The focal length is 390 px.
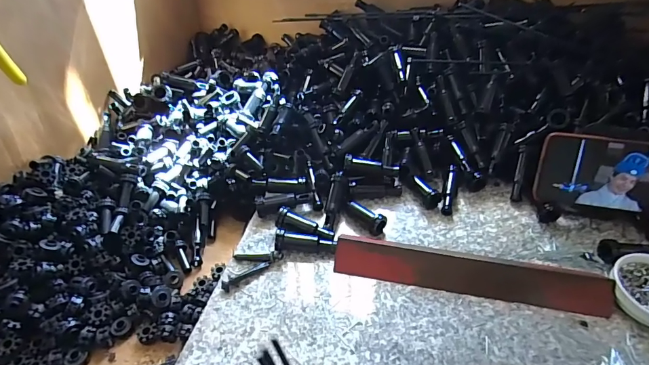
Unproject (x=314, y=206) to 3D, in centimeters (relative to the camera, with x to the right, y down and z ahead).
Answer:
(-1.2, 2.9, 45.9)

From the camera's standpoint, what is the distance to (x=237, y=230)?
48.0 cm

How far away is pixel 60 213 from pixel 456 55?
0.532 metres

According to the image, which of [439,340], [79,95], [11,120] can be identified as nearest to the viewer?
[439,340]

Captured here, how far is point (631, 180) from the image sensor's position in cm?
41.5

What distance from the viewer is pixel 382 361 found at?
1.089ft

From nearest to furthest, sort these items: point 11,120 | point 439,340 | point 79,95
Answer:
point 439,340 < point 11,120 < point 79,95

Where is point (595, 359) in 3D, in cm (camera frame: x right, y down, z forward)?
(23.5, 15.3, 33.3)

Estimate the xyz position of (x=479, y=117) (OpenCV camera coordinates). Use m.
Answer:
(0.201, -0.085, 0.502)

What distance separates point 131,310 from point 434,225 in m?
0.331

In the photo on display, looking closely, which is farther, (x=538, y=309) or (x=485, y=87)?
(x=485, y=87)

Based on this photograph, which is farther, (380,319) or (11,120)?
(11,120)

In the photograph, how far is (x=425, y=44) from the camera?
56.6cm

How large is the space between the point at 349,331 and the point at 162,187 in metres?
0.274

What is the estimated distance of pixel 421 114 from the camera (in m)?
0.506

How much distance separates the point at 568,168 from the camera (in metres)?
0.428

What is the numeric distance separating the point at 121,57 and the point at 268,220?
1.110 ft

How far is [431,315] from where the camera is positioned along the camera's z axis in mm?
363

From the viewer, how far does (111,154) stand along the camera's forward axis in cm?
50.3

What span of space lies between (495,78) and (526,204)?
0.171 m

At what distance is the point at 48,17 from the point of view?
44.0 cm

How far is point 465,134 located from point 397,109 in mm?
96

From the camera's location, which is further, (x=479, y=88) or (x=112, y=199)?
(x=479, y=88)
